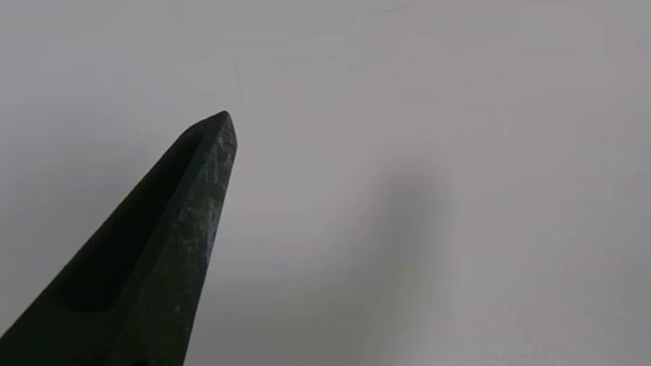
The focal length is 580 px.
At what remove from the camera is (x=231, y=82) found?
242 mm

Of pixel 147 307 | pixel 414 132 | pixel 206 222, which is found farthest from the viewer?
pixel 414 132

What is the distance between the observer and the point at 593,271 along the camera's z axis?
0.663ft

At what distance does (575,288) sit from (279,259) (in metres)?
0.108

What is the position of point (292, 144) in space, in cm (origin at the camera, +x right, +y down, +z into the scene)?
(-1.2, -1.5, 23.1)

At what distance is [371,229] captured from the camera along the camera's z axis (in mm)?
218

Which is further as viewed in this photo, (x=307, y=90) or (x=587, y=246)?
(x=307, y=90)

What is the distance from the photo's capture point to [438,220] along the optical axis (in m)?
0.215

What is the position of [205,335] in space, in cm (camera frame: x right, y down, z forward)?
(-4.1, 5.4, 21.6)

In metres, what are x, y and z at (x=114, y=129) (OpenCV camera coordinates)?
(-0.083, -0.022, 0.242)

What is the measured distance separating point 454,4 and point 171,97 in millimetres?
123

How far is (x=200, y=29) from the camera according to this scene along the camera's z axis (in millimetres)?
250

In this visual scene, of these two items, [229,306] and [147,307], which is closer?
[147,307]

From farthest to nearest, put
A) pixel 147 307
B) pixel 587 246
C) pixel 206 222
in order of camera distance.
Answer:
pixel 587 246, pixel 206 222, pixel 147 307

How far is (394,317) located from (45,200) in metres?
0.141

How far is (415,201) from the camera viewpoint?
0.218 meters

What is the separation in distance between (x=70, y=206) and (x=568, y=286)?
189mm

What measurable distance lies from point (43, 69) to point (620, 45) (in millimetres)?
240

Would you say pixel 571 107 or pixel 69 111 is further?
pixel 69 111

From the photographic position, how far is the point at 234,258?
22.2 centimetres

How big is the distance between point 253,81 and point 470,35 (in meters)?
0.092

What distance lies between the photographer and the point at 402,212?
0.218m

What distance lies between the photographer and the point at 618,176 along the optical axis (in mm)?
210
